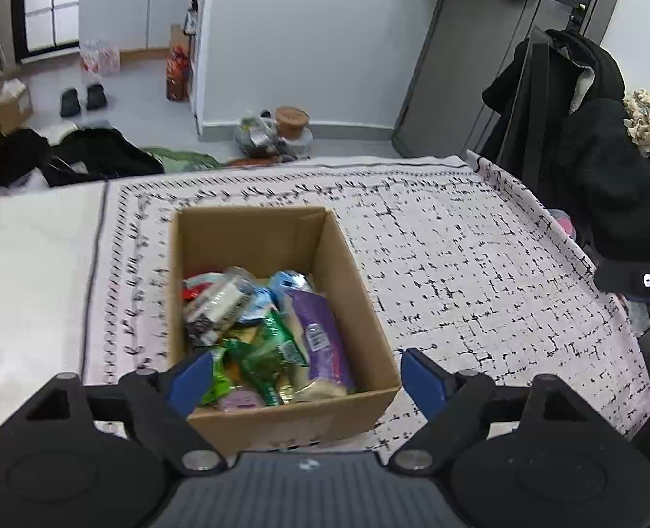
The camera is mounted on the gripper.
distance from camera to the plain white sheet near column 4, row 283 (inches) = 12.3
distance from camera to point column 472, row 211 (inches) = 23.0
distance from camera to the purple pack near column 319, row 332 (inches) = 11.7
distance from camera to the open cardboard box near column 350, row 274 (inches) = 12.7
